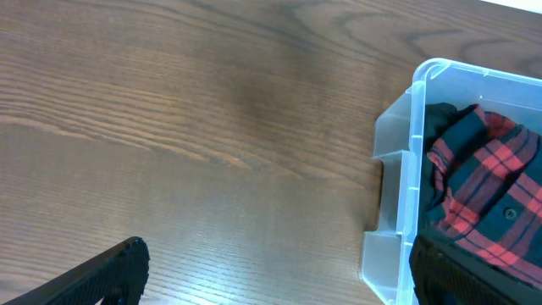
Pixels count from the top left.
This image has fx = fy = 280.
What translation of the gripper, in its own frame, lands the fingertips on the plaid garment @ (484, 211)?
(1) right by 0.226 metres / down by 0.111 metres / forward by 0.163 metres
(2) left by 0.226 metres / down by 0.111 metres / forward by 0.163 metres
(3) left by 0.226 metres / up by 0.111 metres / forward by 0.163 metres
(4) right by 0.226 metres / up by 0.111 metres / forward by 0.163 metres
(1)

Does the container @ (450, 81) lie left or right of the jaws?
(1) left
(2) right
(2)

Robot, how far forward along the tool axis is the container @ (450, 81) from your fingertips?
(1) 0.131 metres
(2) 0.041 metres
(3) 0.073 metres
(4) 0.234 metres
(4)

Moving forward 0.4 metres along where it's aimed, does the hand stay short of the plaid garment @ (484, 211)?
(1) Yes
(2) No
(2)

